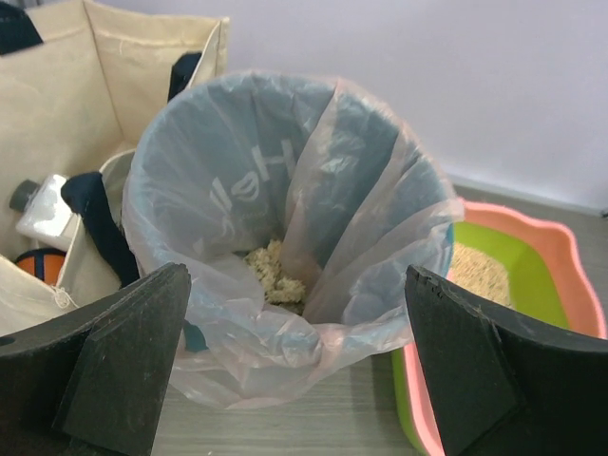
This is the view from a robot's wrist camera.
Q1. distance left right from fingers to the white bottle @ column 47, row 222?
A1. Left 262 mm.

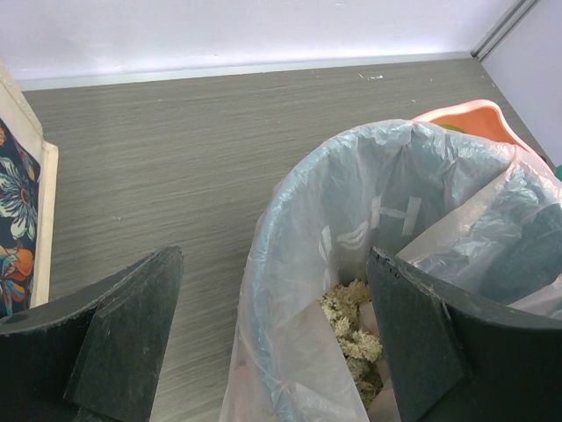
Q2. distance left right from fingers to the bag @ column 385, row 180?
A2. Right 81 mm.

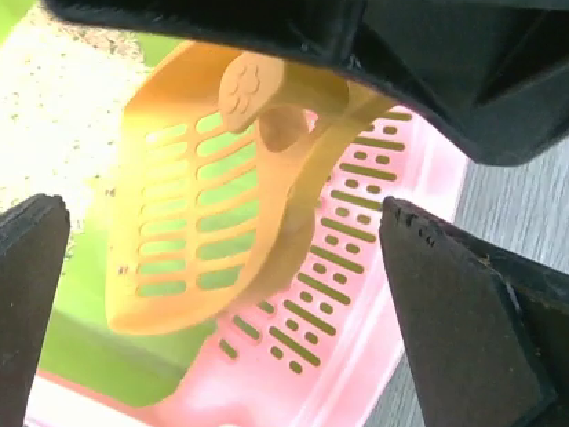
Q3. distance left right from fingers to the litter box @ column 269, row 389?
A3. Right 17 mm.

